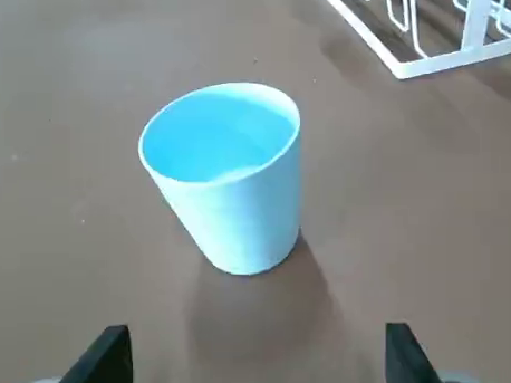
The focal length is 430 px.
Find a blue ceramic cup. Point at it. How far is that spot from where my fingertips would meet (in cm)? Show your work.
Where the fingertips would meet: at (262, 326), depth ≈ 15.6 cm
Blue ceramic cup: at (234, 184), depth ≈ 17.8 cm
Ahead = object depth − fingertip depth = 17.8 − 15.6 = 2.2 cm
Right of the fingertips ≈ -1.2 cm
Down from the fingertips ≈ -5.1 cm
Straight-line distance = √(ahead² + right² + down²) = √(2.2² + (-1.2)² + (-5.1)²) = 5.7 cm
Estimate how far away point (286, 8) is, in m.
0.496
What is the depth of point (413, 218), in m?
0.254
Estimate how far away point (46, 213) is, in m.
0.295
